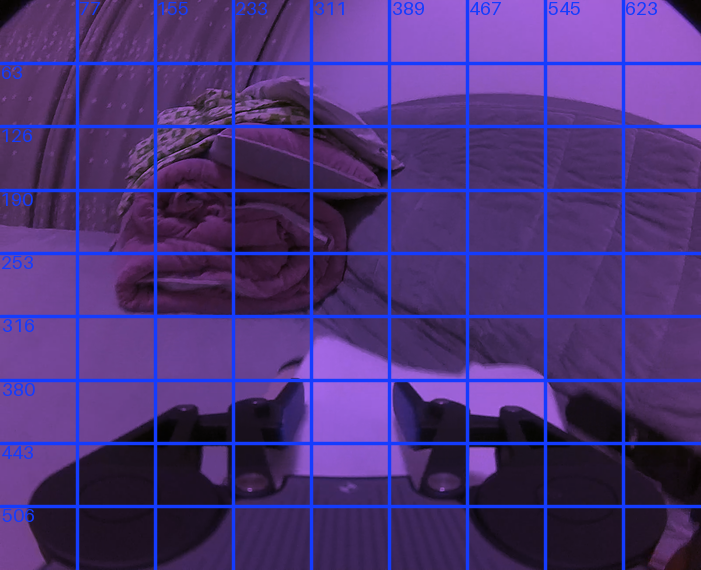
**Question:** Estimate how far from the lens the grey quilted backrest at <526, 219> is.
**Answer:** The camera is 49.8 centimetres from the grey quilted backrest at <526, 219>.

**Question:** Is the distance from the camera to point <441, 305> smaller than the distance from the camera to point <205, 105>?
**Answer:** yes

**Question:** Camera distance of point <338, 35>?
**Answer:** Estimated at 130.3 centimetres.

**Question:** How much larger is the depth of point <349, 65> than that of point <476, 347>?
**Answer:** by 68.9 centimetres

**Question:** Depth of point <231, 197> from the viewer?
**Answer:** 62.9 centimetres or so.

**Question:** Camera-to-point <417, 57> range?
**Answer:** Maybe 88.7 centimetres.

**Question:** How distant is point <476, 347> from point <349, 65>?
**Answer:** Close to 137.6 centimetres.

